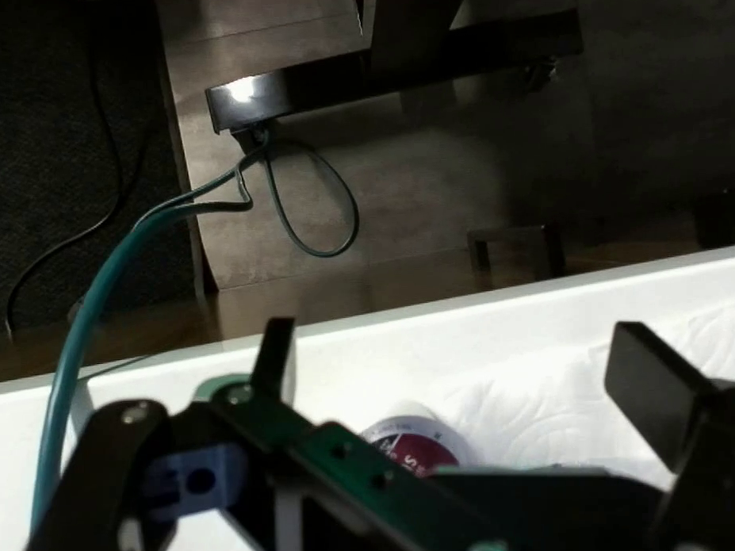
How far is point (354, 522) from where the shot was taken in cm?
7.9

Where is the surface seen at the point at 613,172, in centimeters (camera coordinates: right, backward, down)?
(45.2, -109.6, -19.0)

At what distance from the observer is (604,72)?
1.084 meters

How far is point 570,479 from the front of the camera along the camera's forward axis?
0.096m

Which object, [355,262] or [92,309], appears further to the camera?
[355,262]

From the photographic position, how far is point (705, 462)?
0.300 feet

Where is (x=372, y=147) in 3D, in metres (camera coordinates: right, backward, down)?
(0.008, -1.094, -0.240)

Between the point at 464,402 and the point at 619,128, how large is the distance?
1.007 metres

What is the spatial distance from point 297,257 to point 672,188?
706mm

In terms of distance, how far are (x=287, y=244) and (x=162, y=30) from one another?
1.527ft

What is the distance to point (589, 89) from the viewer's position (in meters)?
1.086

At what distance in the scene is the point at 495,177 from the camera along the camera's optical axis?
1097mm

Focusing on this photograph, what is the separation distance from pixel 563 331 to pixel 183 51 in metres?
1.050

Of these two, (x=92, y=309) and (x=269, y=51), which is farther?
(x=269, y=51)

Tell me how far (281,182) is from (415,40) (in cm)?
43.1

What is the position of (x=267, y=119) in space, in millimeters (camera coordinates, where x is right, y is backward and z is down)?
(-168, -970, -262)

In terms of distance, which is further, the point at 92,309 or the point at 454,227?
the point at 454,227

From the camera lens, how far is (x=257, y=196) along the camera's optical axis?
109.8 cm

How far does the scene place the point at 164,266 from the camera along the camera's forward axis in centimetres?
110.7

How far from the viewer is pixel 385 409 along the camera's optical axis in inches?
9.28

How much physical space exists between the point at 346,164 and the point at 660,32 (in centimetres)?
61.3
